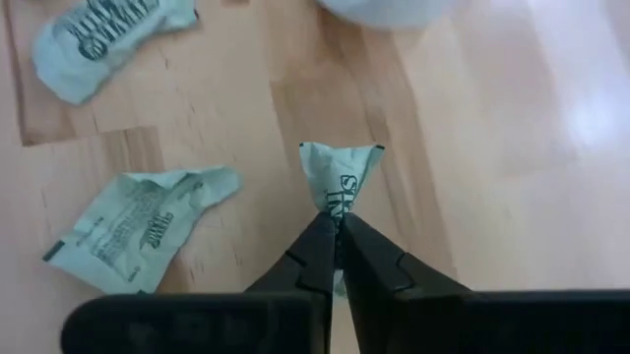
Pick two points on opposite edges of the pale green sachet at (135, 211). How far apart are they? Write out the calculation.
Physical size ≈ 3.2 cm
Endpoints: (105, 187), (179, 248)
Apparent size = √((179 − 105)² + (248 − 187)²) = 96 px
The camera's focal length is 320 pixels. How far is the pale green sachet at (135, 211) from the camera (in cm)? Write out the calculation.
Depth = focal length × physical size ÷ apparent size = 320 × 3.2 ÷ 96 = 10.7 cm
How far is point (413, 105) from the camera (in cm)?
13.6
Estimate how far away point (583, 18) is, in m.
0.159
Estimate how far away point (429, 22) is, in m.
0.143
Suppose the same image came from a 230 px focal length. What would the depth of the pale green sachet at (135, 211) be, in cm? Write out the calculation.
Depth = focal length × physical size ÷ apparent size = 230 × 3.2 ÷ 96 = 7.7 cm
